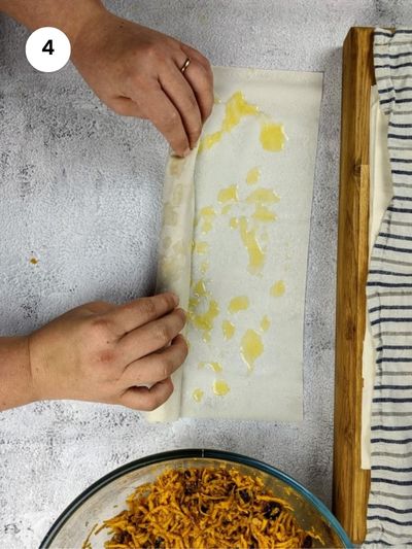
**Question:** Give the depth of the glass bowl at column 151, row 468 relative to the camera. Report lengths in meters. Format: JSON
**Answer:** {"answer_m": 0.821}

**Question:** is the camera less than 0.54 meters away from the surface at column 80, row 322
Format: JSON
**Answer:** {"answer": false}

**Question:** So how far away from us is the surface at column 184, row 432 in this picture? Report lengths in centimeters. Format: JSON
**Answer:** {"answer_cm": 88.2}

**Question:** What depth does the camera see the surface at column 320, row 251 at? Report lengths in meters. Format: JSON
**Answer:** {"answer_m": 0.880}

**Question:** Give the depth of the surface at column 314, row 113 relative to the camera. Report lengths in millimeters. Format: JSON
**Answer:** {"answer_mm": 873}

